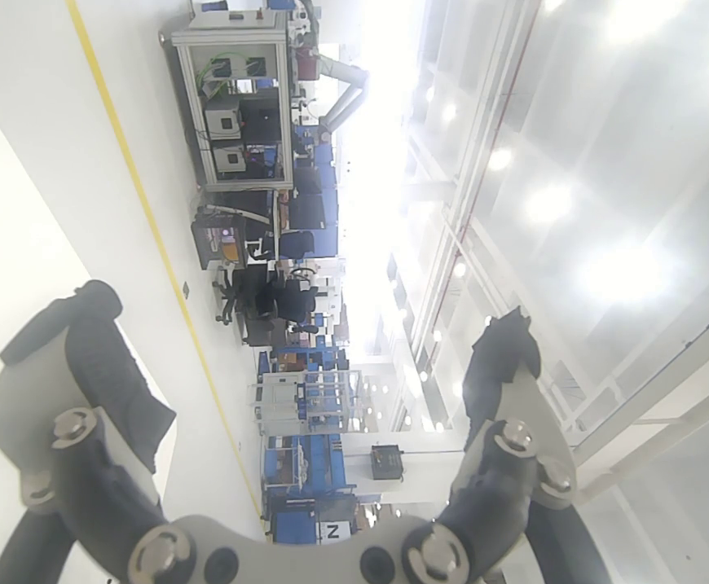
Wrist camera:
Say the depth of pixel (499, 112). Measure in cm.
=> 586.5 centimetres.
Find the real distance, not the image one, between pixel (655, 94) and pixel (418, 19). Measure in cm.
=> 368.1 centimetres.
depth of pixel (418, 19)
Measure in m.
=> 6.108 metres.
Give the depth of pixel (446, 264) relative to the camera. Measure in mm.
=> 7275 millimetres.
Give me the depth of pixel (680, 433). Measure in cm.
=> 456.2 centimetres.
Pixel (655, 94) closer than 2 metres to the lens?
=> No.
